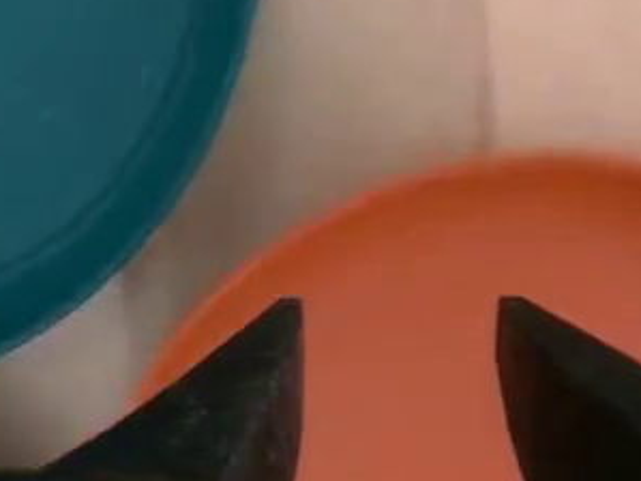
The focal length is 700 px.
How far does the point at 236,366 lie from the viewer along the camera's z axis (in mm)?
80

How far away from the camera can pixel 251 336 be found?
0.089m

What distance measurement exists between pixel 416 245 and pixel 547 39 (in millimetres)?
57

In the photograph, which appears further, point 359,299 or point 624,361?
point 359,299

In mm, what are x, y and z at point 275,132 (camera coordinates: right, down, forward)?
(-10, -25, 160)

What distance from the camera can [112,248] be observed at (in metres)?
0.152

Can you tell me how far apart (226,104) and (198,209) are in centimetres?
2.7

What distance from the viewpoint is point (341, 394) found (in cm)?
17.4

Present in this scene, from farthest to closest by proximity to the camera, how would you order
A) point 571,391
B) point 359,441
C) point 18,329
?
point 359,441 > point 18,329 > point 571,391

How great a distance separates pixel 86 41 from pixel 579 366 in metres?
0.124

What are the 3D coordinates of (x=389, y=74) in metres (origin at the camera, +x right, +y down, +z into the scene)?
(0.016, -0.038, 0.158)

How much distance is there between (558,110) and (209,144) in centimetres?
8.2

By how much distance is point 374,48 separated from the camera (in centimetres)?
15.6

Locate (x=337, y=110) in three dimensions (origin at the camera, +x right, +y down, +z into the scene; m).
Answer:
(0.004, -0.030, 0.159)

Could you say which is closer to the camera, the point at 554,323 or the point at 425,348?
the point at 554,323

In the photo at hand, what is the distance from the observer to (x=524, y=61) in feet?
0.519

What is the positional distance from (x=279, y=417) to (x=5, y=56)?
11.4cm

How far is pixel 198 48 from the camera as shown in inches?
6.01

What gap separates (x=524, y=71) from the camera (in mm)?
159

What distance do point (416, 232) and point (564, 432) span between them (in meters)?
0.088

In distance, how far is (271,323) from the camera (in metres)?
0.095

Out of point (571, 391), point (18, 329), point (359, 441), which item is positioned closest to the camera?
point (571, 391)

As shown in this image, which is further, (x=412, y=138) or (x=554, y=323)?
(x=412, y=138)
